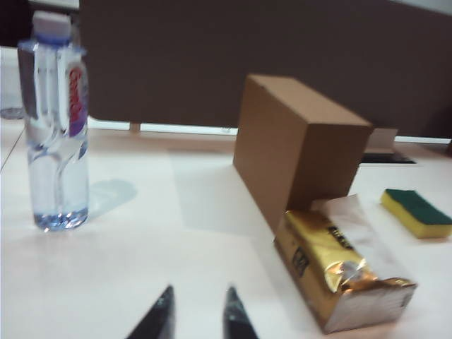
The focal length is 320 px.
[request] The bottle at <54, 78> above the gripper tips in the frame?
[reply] yes
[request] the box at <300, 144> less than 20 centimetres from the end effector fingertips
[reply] no
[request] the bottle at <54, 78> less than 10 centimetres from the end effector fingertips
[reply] no
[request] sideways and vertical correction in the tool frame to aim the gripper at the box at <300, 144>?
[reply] right 8.8 centimetres / down 7.9 centimetres
